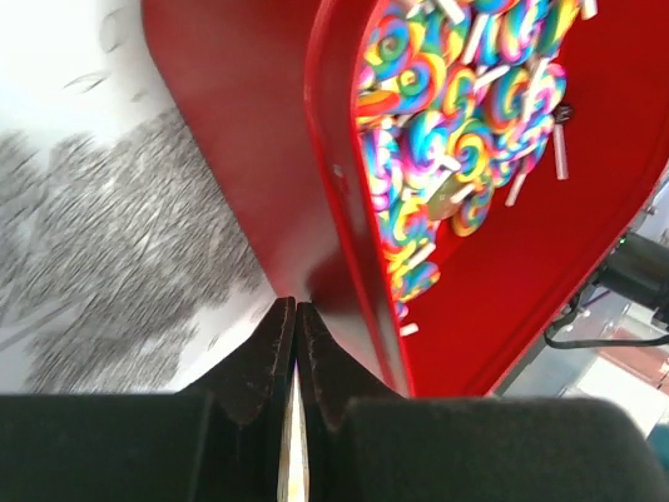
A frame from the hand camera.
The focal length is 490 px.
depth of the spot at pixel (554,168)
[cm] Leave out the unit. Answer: 25.9
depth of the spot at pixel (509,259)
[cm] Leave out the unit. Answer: 23.8
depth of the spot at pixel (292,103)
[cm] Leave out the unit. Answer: 7.8
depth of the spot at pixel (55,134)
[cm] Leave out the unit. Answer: 9.8
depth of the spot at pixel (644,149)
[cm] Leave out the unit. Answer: 23.5
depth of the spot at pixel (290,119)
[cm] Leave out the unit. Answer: 8.2
